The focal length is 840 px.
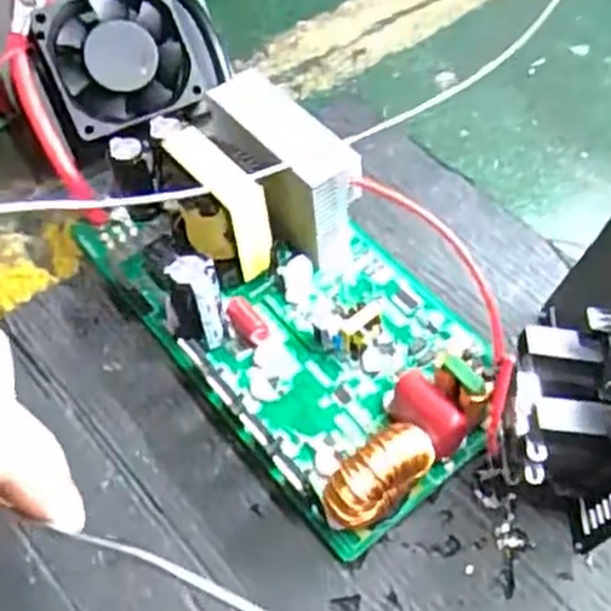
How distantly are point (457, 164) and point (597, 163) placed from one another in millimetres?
65

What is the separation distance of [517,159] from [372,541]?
7.47 inches

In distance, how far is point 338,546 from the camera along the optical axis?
0.934ft

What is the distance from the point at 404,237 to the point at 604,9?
18.5 centimetres

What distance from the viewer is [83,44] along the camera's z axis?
14.56 inches

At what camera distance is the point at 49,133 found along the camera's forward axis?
0.354 metres

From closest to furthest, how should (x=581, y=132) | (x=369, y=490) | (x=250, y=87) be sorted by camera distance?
(x=369, y=490)
(x=250, y=87)
(x=581, y=132)

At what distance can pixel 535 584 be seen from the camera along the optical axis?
10.94 inches

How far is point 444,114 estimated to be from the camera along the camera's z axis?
39.0cm

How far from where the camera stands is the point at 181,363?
327 millimetres

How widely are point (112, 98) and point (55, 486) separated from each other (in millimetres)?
220

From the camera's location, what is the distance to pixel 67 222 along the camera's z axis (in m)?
0.381

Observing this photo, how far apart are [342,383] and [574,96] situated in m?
0.196

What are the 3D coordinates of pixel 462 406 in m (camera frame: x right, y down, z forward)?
(0.054, 0.034, 0.287)

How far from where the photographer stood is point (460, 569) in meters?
0.283

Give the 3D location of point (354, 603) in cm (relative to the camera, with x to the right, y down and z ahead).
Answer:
(1.6, 9.7, 27.9)

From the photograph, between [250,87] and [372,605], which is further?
[250,87]

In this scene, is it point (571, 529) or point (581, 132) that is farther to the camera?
point (581, 132)

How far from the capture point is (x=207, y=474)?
12.03 inches

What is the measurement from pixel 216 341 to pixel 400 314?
0.073 metres

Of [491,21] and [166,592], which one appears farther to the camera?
[491,21]

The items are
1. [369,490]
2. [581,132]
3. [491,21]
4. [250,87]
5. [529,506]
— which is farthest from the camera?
[491,21]

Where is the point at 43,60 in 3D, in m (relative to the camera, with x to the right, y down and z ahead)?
(-0.114, -0.107, 0.366)
